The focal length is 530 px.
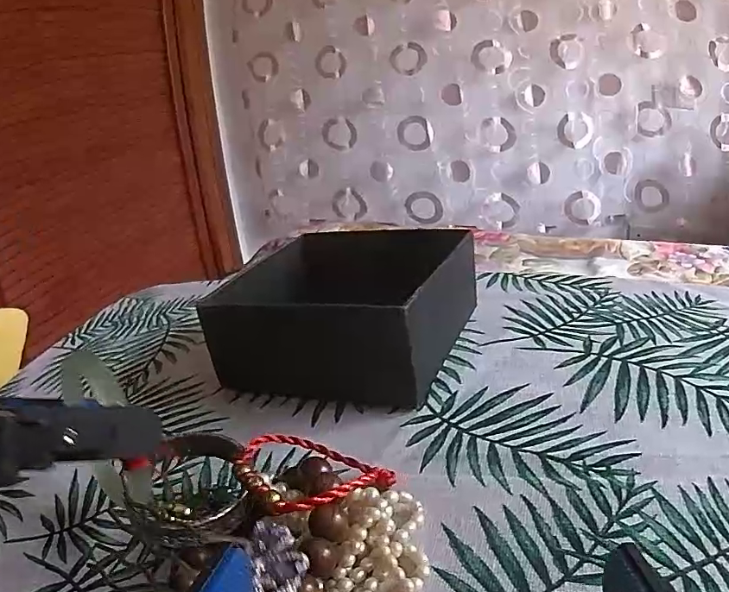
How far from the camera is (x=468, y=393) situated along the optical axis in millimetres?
266

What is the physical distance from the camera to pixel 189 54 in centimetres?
135.0

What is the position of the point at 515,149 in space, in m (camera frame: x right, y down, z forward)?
(0.578, -0.605, 2.022)

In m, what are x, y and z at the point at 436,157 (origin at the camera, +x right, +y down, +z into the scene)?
(0.281, -0.579, 2.137)

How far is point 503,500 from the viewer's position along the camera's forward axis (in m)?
0.192

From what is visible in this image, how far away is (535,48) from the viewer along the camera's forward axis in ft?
6.039

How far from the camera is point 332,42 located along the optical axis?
6.824 feet

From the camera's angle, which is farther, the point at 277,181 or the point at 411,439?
the point at 277,181

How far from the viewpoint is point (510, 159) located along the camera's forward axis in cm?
204.0

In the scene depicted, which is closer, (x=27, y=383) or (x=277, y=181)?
(x=27, y=383)

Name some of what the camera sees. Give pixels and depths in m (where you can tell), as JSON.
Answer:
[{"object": "table", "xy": [690, 522], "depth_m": 0.160}, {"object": "bangle", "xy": [103, 384]}]

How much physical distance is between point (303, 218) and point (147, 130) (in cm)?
121.3

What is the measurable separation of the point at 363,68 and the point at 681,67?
4.100ft

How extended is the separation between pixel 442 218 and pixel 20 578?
2148mm

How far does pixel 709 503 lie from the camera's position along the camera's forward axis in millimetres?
165

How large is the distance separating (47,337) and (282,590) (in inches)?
40.44

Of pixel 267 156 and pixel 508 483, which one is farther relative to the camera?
pixel 267 156

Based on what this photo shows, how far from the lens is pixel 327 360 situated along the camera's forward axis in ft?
0.872
